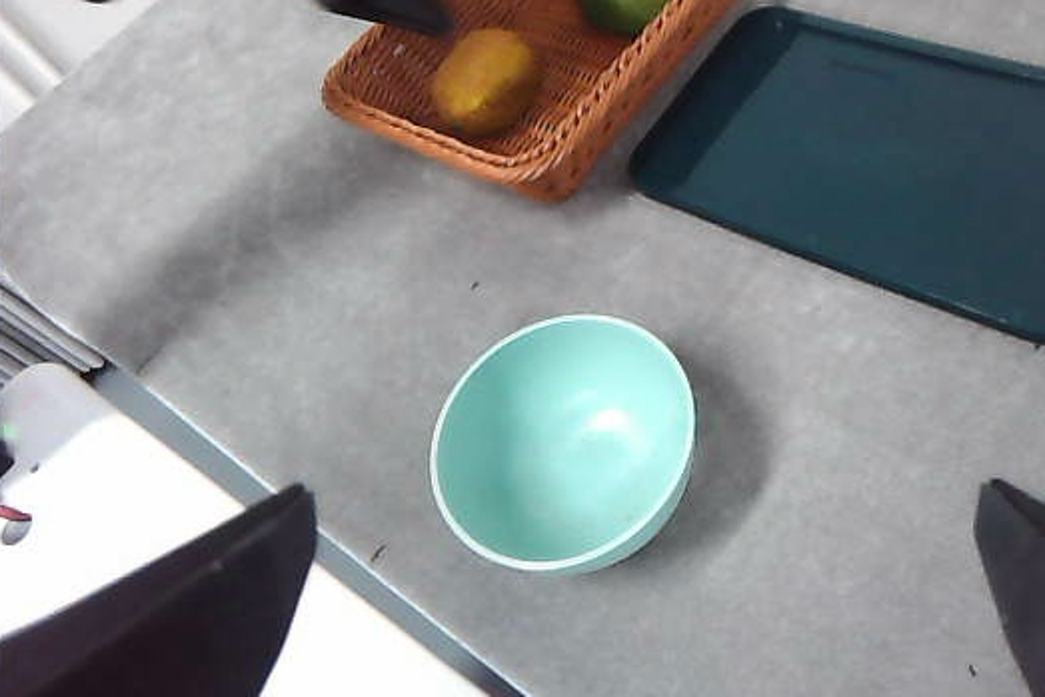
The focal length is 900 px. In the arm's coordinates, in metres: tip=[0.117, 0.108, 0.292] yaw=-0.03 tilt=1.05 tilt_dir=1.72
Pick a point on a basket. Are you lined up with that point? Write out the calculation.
Basket: pixel (572, 148)
Going straight down, the gripper lands: below the picture
Offset right in the picture: about -0.103 m
Offset up in the picture: about 0.307 m
Picture right, in the arm's axes = (cos(yaw), sin(yaw)) = (cos(-0.03), sin(-0.03)) = (1.000, -0.030)
Picture up, in the arm's axes = (-sin(yaw), cos(yaw)) = (0.030, 1.000)
Move = offset right * picture right + offset up * picture up = -0.103 * (1.000, -0.030) + 0.307 * (0.030, 1.000) = (-0.094, 0.310) m
Goal = tip + move = (0.117, 0.108) + (-0.094, 0.310) = (0.023, 0.418) m
Length of the move = sqrt((-0.094)^2 + 0.310^2) = 0.324 m
Lined up (within 0.02 m)? 0.324 >= 0.02, so no
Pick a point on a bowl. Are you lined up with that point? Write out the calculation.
Bowl: pixel (564, 444)
Going straight down, the gripper lands: below the picture
Offset right in the picture: about -0.117 m
Offset up in the picture: about 0.158 m
Picture right, in the arm's axes = (cos(yaw), sin(yaw)) = (cos(-0.03), sin(-0.03)) = (1.000, -0.030)
Picture up, in the arm's axes = (-sin(yaw), cos(yaw)) = (0.030, 1.000)
Move = offset right * picture right + offset up * picture up = -0.117 * (1.000, -0.030) + 0.158 * (0.030, 1.000) = (-0.112, 0.162) m
Goal = tip + move = (0.117, 0.108) + (-0.112, 0.162) = (0.005, 0.270) m
Length of the move = sqrt((-0.112)^2 + 0.162^2) = 0.197 m
Lined up (within 0.02 m)? 0.197 >= 0.02, so no
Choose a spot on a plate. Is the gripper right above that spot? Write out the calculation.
Plate: pixel (914, 168)
Going straight down, the gripper lands: below the picture
Offset right in the picture: about 0.072 m
Offset up in the picture: about 0.301 m
Picture right, in the arm's axes = (cos(yaw), sin(yaw)) = (cos(-0.03), sin(-0.03)) = (1.000, -0.030)
Picture up, in the arm's axes = (-sin(yaw), cos(yaw)) = (0.030, 1.000)
Move = offset right * picture right + offset up * picture up = 0.072 * (1.000, -0.030) + 0.301 * (0.030, 1.000) = (0.081, 0.299) m
Goal = tip + move = (0.117, 0.108) + (0.081, 0.299) = (0.198, 0.407) m
Length of the move = sqrt(0.081^2 + 0.299^2) = 0.310 m
Lined up (within 0.02 m)? 0.310 >= 0.02, so no
